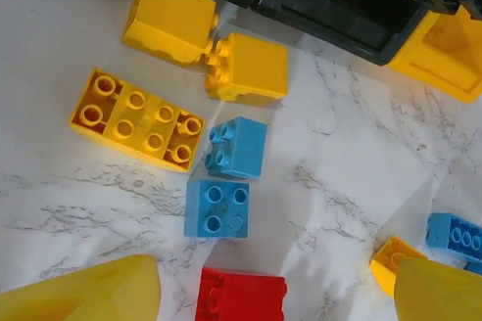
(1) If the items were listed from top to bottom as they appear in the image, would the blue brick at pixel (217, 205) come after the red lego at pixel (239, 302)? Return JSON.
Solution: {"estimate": "no"}
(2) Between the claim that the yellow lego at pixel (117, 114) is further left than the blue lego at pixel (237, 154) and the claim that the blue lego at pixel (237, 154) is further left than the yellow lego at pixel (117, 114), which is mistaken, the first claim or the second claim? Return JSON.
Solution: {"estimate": "the second claim"}
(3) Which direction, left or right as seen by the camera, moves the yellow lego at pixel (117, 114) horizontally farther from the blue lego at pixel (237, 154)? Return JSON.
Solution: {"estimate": "left"}
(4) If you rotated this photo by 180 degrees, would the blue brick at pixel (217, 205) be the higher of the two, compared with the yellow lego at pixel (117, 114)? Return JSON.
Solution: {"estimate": "yes"}
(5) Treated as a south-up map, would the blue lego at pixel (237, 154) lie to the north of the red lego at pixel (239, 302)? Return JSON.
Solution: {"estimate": "no"}
